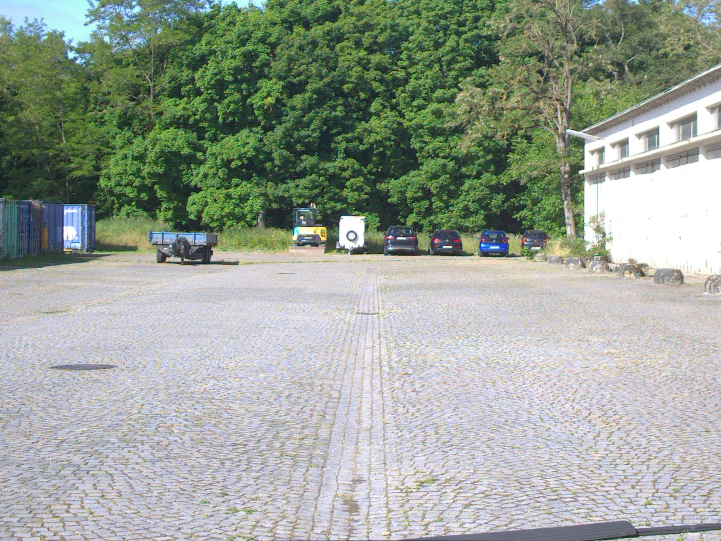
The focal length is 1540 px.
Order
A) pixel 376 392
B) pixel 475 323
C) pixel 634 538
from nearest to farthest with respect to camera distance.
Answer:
pixel 634 538 → pixel 376 392 → pixel 475 323

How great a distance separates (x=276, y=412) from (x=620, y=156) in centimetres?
5093

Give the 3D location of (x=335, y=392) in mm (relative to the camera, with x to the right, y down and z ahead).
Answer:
(-234, 1136, 14467)

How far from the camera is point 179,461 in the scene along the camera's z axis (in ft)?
33.2

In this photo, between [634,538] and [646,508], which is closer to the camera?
[634,538]

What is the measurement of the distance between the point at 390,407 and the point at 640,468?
4014 millimetres

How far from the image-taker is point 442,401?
13.8m

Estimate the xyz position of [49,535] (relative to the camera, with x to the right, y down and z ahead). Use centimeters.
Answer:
(-154, 130, 766)

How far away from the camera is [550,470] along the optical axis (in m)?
9.70

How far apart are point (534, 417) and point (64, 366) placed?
20.9 ft

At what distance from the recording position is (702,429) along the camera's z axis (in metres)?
11.2

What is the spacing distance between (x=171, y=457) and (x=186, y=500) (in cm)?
166

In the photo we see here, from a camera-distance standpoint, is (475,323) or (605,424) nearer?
(605,424)

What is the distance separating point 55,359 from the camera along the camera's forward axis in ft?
57.4

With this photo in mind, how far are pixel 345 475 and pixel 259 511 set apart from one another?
145cm

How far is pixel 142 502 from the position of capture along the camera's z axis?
28.2ft

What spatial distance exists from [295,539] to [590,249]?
55.4m

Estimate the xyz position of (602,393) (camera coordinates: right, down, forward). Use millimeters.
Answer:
(2180, 1097, 13905)

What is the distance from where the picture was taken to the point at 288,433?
1155 cm

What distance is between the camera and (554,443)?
10.9 metres

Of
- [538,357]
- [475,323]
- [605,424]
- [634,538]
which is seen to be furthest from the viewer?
[475,323]

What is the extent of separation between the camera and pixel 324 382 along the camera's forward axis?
15.4 m

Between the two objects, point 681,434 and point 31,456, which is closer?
point 31,456
